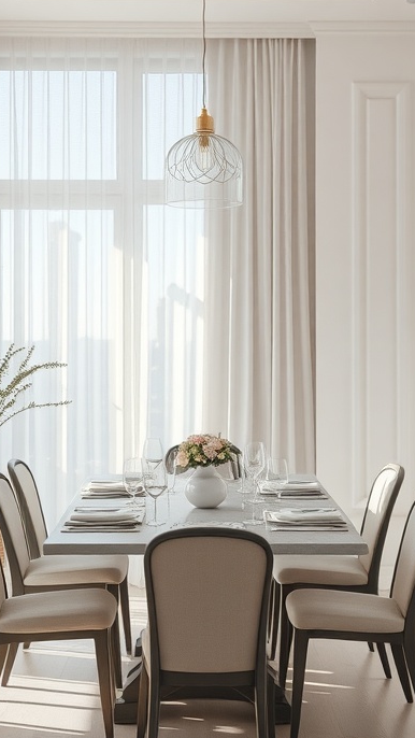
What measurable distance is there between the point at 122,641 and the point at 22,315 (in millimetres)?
2007

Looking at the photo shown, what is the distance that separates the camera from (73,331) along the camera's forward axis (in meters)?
5.36

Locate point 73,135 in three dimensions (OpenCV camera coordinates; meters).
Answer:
(-0.79, -1.38, 5.34)

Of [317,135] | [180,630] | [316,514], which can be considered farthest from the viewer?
[317,135]

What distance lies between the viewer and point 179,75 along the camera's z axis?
17.5 ft

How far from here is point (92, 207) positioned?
17.5 feet

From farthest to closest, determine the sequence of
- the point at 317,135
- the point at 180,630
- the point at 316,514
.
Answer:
the point at 317,135
the point at 316,514
the point at 180,630

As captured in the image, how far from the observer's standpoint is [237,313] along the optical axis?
17.4ft

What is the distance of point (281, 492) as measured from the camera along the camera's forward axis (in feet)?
12.5

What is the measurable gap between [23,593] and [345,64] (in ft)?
11.2

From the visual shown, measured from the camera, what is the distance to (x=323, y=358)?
17.1 feet

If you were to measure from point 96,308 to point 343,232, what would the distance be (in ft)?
4.90

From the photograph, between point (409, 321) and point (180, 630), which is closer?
point (180, 630)

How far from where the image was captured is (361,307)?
5226 mm

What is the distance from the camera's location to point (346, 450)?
17.2 feet

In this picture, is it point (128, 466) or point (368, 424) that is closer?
point (128, 466)

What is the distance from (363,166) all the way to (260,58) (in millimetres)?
889

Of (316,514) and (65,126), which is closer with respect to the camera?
(316,514)

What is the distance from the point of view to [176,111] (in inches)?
210

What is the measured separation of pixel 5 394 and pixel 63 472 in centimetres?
63

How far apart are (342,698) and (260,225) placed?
2.72m

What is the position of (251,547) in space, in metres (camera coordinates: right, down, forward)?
(0.13, 0.52, 2.74)

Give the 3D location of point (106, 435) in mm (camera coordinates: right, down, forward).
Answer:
(-588, 385, 5386)
